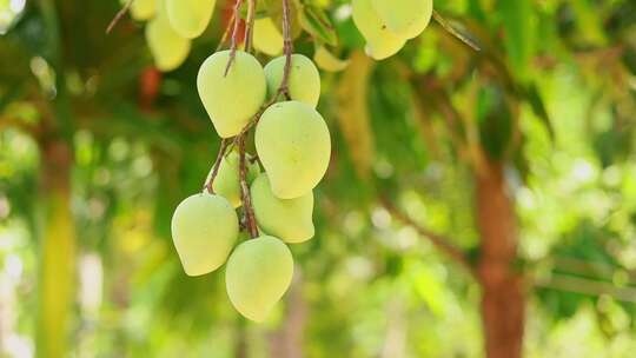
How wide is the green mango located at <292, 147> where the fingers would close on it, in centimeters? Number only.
7.2
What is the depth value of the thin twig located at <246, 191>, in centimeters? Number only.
154.7
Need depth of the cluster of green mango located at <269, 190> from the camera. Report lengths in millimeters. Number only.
1529
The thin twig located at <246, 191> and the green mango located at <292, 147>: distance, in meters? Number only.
0.107
